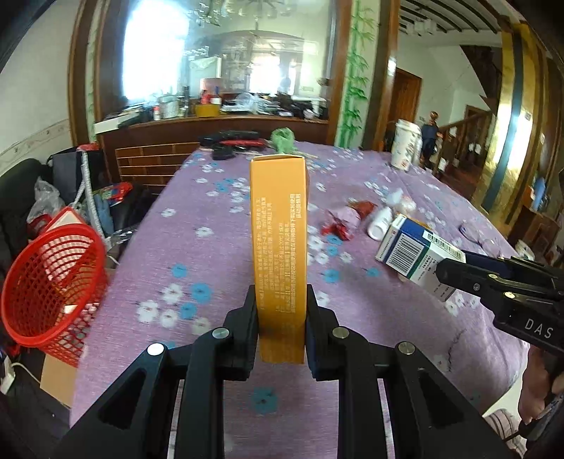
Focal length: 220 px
teleop here, will the orange carton fit between the pads at 0.01 m open?
no

Compute the depth of the orange carton in camera coordinates. Report lengths in metres. Reply in plain English.
It's about 0.087 m away.

